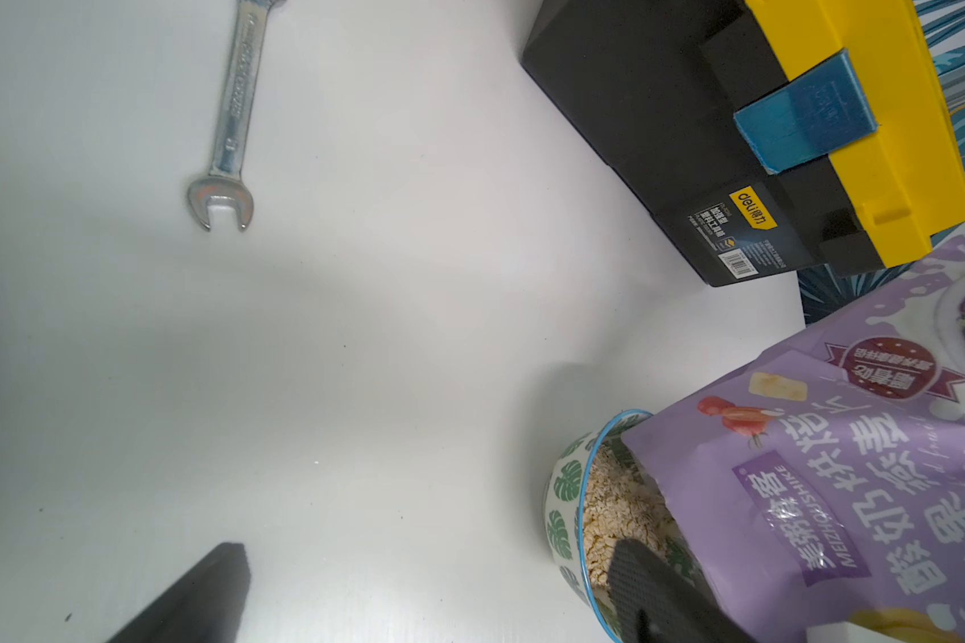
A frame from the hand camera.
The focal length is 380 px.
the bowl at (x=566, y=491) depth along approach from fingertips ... 0.088 meters
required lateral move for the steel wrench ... Left
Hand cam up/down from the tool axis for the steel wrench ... Up
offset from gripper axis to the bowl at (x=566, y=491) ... Right 0.076 meters / down 0.075 meters
